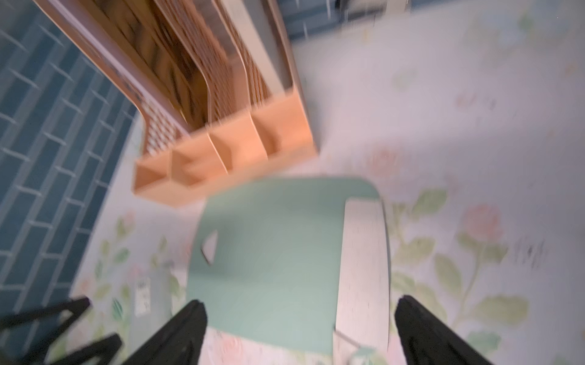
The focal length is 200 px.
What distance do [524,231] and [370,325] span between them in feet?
0.722

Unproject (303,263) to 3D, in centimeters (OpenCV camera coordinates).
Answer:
(1.8, 11.4, 32.0)

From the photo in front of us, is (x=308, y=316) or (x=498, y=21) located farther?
(x=498, y=21)

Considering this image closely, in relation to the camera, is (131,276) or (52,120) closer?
(131,276)

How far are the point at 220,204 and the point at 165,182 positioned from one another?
0.102 metres

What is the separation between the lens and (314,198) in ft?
1.138

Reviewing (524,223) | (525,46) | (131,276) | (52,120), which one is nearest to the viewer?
(524,223)

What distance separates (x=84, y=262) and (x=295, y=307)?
542 mm

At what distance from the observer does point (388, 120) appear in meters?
0.349

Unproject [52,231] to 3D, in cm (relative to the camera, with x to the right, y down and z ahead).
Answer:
(-57.0, 10.2, 48.6)

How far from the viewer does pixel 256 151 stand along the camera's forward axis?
38.8 cm

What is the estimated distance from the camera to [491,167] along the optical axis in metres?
0.283

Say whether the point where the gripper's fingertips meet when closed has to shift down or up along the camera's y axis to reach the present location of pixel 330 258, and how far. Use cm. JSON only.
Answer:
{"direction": "down", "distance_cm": 5.2}

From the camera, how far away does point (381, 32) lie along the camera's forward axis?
1.351ft

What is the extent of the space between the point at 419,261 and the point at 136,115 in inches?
32.54

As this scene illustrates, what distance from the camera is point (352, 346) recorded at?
0.268 m

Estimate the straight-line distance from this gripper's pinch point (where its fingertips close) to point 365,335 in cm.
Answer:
23.6

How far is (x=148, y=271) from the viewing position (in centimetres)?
41.2

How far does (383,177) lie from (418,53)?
234mm

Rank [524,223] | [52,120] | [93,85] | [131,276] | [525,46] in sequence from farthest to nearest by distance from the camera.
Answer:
[93,85]
[52,120]
[131,276]
[525,46]
[524,223]

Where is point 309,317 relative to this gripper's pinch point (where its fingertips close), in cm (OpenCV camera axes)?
(2.0, 12.7, 20.1)

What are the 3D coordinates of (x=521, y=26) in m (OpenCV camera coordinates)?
(0.369, -0.240, 0.329)

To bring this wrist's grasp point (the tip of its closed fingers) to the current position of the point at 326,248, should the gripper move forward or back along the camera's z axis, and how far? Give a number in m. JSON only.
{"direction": "forward", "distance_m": 0.222}

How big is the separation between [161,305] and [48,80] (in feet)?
1.828

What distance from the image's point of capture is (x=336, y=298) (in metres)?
0.292

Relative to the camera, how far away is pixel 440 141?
0.313 metres
